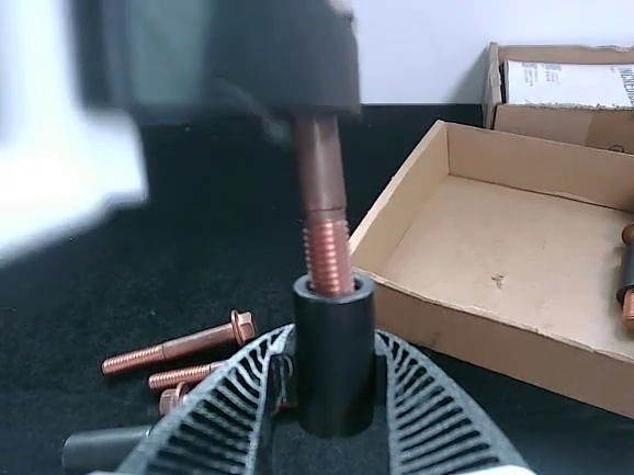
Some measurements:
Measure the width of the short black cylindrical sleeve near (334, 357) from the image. 1.8 centimetres.
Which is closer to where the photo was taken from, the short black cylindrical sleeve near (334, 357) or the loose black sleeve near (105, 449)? The short black cylindrical sleeve.
